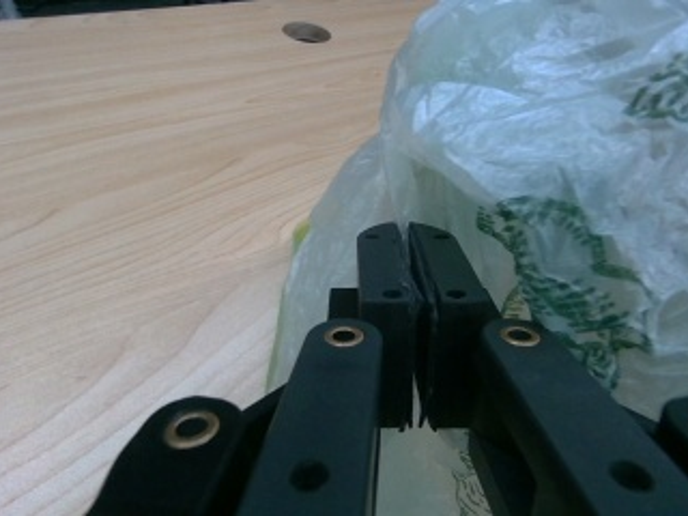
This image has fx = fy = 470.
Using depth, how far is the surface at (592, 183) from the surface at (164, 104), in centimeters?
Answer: 32.9 cm
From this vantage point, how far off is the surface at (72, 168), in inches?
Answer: 11.4 in
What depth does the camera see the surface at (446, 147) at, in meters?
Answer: 0.107 m
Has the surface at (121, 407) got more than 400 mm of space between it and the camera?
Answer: no
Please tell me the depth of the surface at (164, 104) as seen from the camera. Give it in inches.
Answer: 13.8 in
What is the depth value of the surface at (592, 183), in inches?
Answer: 3.8 in
